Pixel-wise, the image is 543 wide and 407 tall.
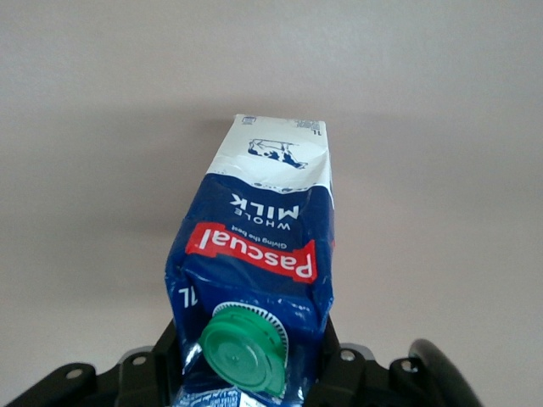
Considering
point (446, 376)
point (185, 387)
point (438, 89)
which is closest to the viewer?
point (446, 376)

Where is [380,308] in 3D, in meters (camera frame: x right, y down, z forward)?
(0.162, 0.157, 0.495)

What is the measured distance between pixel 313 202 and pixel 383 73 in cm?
29.0

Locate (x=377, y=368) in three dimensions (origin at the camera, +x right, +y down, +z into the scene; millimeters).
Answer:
(36, 57, 114)

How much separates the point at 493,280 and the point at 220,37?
0.494 m

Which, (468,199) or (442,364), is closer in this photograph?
(442,364)

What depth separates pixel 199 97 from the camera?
38.5cm

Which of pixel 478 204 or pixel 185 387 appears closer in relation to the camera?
pixel 185 387

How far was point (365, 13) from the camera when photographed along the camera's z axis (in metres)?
0.351

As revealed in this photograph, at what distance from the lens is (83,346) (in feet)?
1.737

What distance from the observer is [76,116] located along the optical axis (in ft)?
1.294

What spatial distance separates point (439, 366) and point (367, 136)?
334mm

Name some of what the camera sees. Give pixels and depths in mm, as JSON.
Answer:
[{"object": "green cap", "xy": [245, 349], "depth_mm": 105}]

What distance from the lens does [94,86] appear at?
0.382 meters

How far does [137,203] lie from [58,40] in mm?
205

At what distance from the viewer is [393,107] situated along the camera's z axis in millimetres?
387

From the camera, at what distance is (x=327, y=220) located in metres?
0.140

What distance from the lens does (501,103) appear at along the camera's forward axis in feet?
1.260
